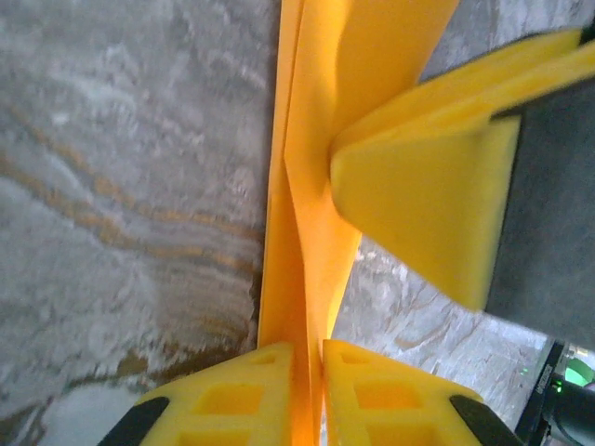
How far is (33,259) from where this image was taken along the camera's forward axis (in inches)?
2.13

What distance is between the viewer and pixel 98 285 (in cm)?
6.1

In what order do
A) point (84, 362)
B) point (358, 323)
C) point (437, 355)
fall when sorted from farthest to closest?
point (437, 355) → point (358, 323) → point (84, 362)

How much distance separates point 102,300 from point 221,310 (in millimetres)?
25

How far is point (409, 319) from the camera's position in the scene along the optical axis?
0.477ft

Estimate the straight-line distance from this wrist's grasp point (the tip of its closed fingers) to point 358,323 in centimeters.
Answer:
3.2

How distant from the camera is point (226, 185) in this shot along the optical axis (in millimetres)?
76

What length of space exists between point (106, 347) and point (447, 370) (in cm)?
17.3

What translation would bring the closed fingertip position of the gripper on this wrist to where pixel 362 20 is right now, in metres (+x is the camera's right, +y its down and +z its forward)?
(0.014, -0.088, 0.001)

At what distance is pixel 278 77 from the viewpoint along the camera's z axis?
0.263ft

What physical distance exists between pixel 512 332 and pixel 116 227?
0.30m

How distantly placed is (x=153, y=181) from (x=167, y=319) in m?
0.03

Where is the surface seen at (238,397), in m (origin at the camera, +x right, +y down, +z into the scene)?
(-0.012, 0.034, 0.071)

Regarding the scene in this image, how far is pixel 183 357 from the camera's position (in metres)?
0.07

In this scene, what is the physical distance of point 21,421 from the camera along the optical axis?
0.06 m

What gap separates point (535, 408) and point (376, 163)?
0.42 meters

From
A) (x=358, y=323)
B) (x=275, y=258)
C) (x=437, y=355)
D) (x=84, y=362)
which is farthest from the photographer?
(x=437, y=355)

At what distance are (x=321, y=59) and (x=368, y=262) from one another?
6.3 cm

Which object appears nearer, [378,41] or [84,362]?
[84,362]

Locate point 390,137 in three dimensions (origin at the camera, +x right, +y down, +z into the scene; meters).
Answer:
(0.018, -0.017, 0.073)

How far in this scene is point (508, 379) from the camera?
28.6cm

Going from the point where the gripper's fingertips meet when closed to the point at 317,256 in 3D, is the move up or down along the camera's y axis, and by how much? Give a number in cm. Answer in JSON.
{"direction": "up", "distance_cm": 2.6}

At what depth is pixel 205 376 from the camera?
0.233 feet

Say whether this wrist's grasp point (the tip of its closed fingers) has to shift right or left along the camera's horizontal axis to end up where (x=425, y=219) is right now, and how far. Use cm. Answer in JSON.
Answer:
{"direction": "right", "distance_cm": 2.2}

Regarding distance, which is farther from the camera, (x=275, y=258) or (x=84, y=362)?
(x=275, y=258)

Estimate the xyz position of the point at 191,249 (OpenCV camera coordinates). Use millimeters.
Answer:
(-22, 5, 72)
